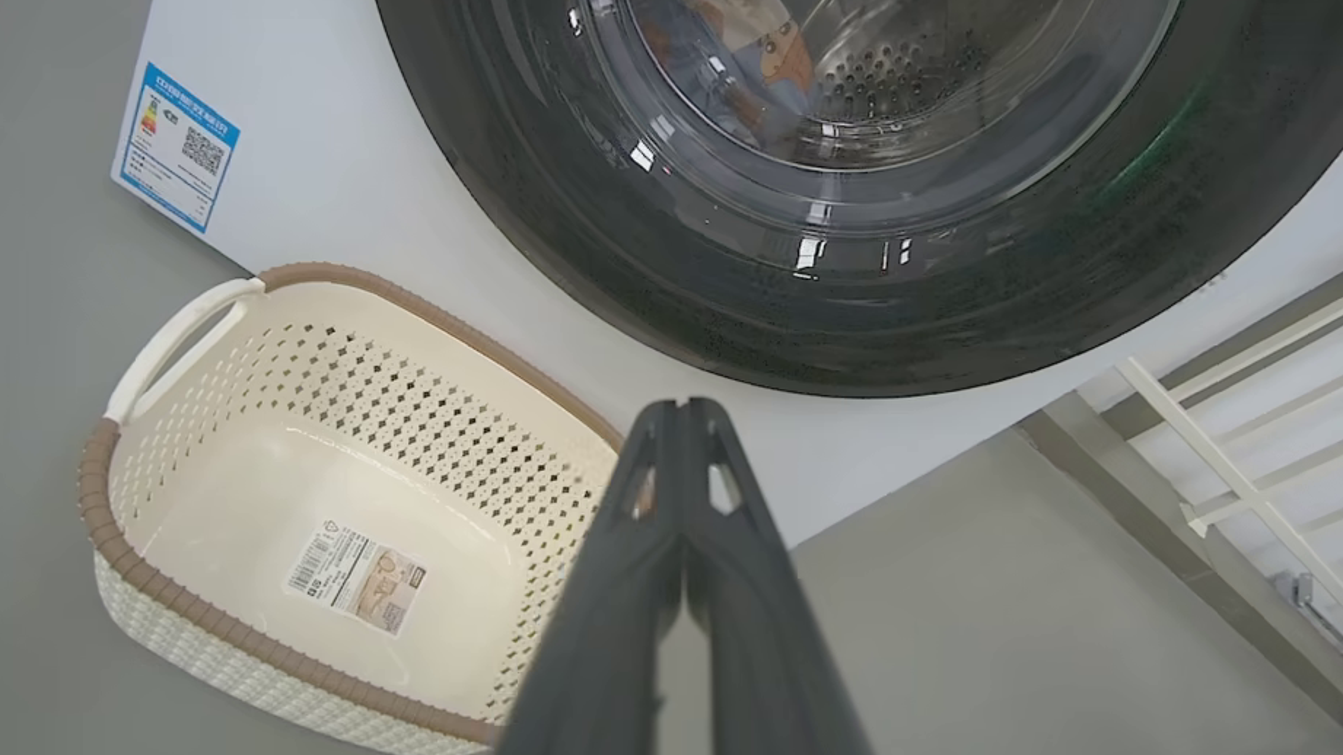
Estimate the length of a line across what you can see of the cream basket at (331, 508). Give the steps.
Physical size ≈ 22.8 cm
Edges: (237, 697), (432, 308)
Apparent size = sqrt((432 - 237)^2 + (697 - 308)^2) = 435 px
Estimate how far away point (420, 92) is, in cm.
36.8
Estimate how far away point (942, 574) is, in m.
0.889
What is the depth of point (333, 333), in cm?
45.6
